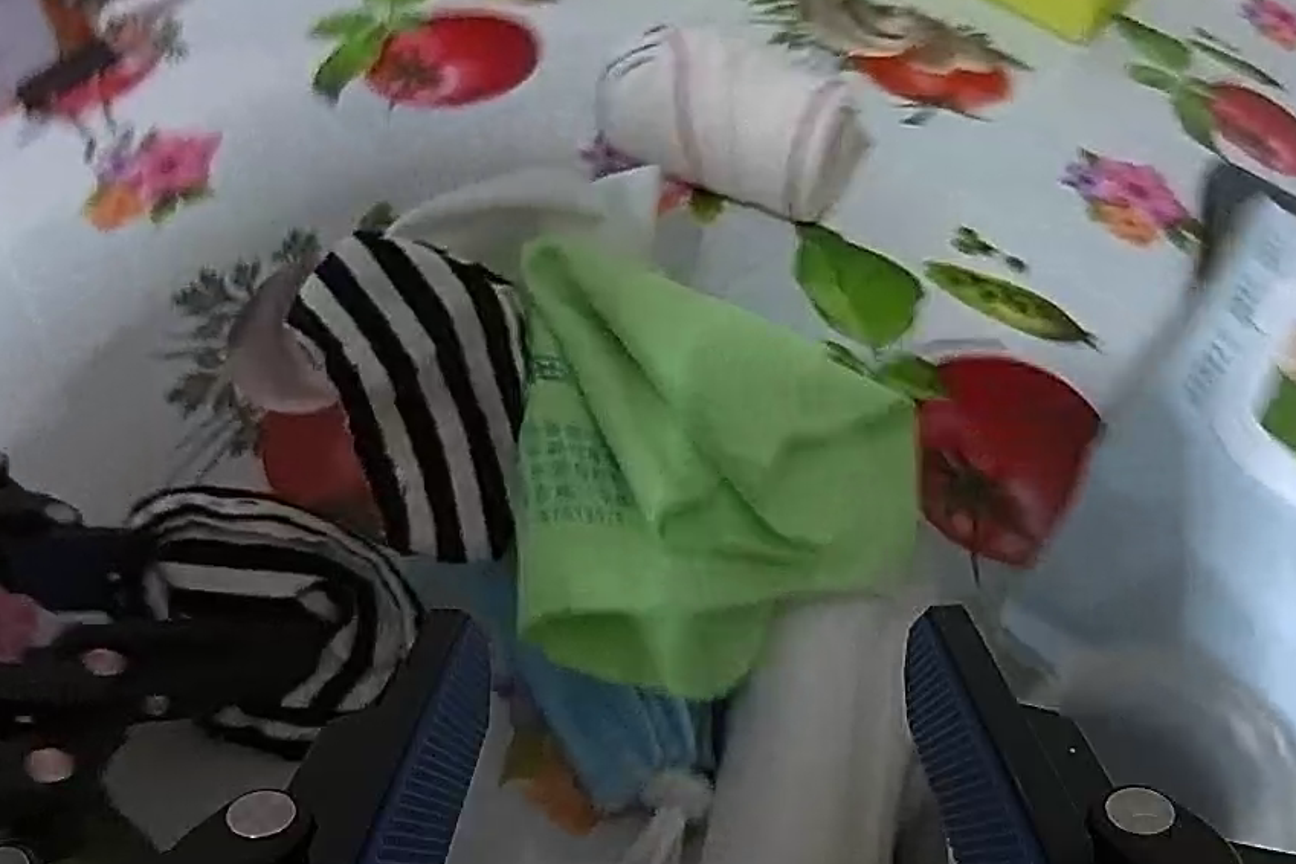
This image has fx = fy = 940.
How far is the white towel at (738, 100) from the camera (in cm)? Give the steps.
Actual span ≈ 4.7 cm
Edges: (702, 188), (763, 41)
Apparent span = sqrt((763 - 702)^2 + (188 - 41)^2) = 159 px
Depth = focal length * actual span / apparent span = 940 * 4.7 / 159 = 27.8 cm
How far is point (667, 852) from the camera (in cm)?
15.6
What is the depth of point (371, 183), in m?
0.287
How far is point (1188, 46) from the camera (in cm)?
39.6
